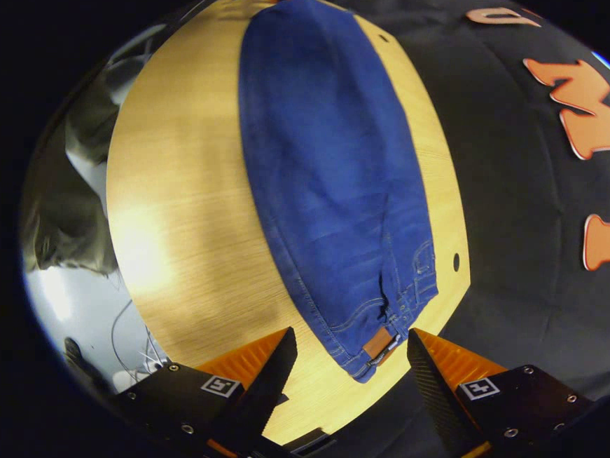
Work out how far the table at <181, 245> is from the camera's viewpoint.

16cm.

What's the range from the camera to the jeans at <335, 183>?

24cm.

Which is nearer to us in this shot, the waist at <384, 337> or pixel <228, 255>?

Pixel <228, 255>.

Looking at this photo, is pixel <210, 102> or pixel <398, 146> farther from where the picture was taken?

Pixel <398, 146>.

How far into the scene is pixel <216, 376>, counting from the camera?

7cm.

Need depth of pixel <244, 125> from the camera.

19cm.

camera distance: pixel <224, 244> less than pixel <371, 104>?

Yes.

